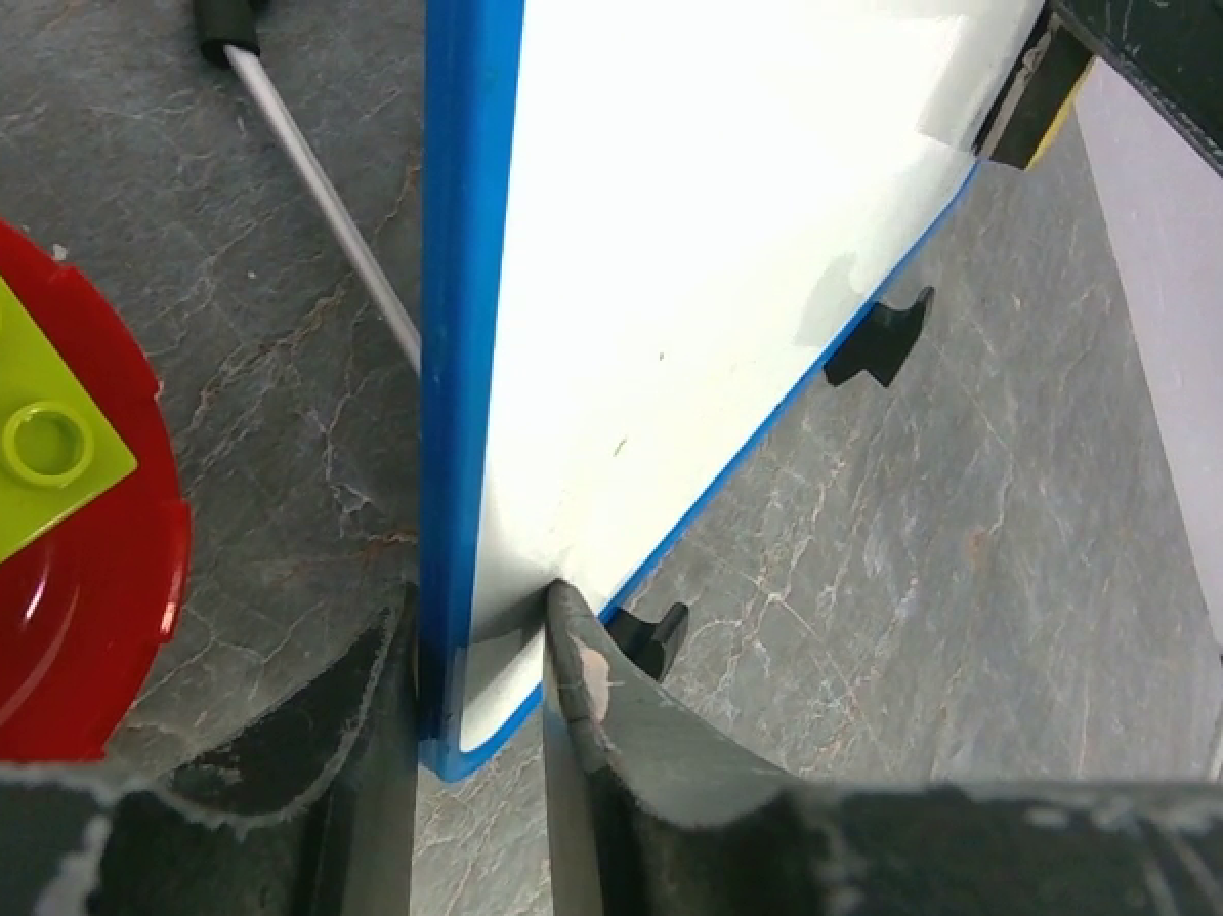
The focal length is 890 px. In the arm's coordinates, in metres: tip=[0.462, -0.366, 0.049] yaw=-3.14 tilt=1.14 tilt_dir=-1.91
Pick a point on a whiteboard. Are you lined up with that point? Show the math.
Whiteboard: pixel (697, 173)
Spot straight below the gripper: (372, 609)
Error right in the image ≈ -0.007 m (measured parallel to the ground, though from here the point appears right of the landing spot)
Error up in the image ≈ 0.052 m
Image right, in the arm's axes = (cos(yaw), sin(yaw)) = (cos(-3.14), sin(-3.14)) = (-1.000, -0.002)
Image up, in the arm's axes = (-sin(yaw), cos(yaw)) = (0.002, -1.000)
Move = error right · image right + error up · image up = -0.007 · (-1.000, -0.002) + 0.052 · (0.002, -1.000) = (0.007, -0.052) m
Goal = tip + move = (0.462, -0.366) + (0.007, -0.052) = (0.469, -0.418) m
Length of the move = √(0.007² + (-0.052)²) = 0.052 m
Lined up (within 0.02 m)? 0.052 ≥ 0.02, so no
